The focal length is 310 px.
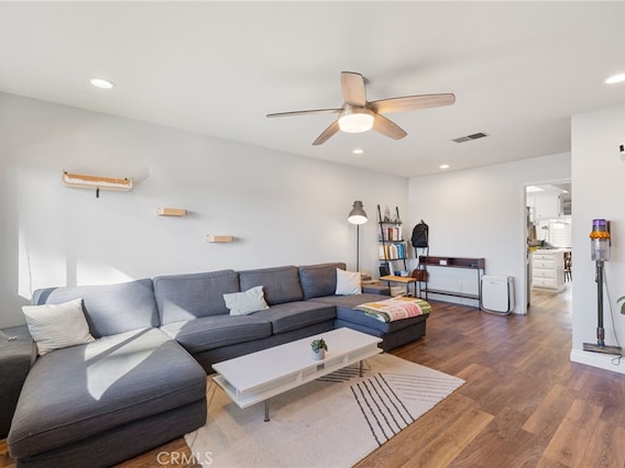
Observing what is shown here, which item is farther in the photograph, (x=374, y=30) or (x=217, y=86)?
(x=217, y=86)

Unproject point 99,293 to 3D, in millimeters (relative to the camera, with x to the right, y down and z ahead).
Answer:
(-1977, 554, 2791)

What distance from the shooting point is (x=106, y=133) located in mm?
3113

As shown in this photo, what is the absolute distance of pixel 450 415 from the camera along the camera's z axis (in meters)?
2.30

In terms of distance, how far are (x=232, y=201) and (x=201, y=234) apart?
24.0 inches

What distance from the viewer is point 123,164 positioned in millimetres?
3220

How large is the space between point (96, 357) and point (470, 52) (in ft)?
11.1

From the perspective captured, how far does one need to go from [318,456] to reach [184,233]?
2.72m

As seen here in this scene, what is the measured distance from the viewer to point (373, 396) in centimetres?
255

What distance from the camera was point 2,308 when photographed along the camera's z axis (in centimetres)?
258

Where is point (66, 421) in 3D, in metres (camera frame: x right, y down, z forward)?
(-1.29, 0.98, 1.57)

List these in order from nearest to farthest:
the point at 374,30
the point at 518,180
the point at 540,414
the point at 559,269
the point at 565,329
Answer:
the point at 374,30, the point at 540,414, the point at 565,329, the point at 518,180, the point at 559,269

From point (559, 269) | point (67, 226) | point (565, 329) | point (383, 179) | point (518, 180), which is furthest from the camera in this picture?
point (559, 269)

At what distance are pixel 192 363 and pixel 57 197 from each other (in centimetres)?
213

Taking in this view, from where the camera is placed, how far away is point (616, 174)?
3.06 m

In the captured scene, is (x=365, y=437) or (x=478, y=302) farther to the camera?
(x=478, y=302)

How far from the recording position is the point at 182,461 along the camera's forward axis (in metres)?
1.82

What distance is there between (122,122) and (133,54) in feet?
4.51

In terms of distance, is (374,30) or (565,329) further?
(565,329)

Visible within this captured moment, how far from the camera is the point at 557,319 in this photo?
4.94 m

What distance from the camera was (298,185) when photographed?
479 cm

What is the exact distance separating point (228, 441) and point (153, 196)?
2589mm

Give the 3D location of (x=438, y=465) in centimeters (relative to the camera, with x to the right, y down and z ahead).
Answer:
(74, 136, 181)
